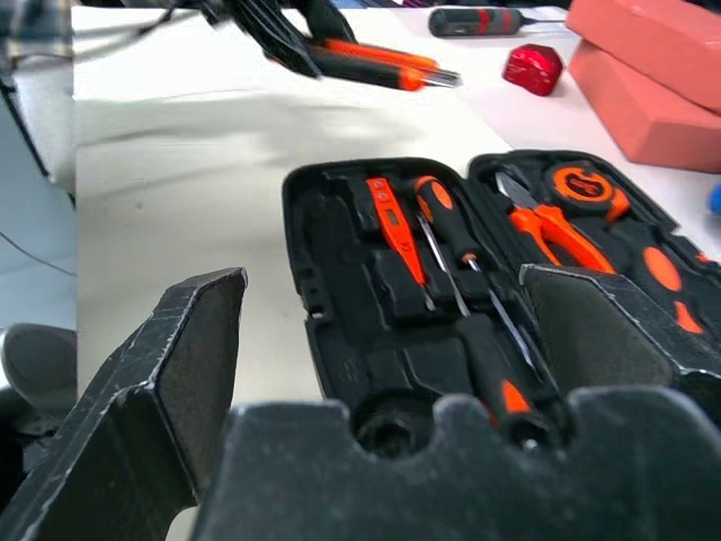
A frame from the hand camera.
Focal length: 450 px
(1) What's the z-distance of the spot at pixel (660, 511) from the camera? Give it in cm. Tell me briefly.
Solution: Looks like 4.0 cm.
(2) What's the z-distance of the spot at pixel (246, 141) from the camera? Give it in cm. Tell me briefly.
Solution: Looks like 37.4 cm.
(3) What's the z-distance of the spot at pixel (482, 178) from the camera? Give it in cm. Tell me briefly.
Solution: Looks like 35.1 cm.
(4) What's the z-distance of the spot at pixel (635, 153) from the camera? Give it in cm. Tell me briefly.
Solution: Looks like 42.0 cm.
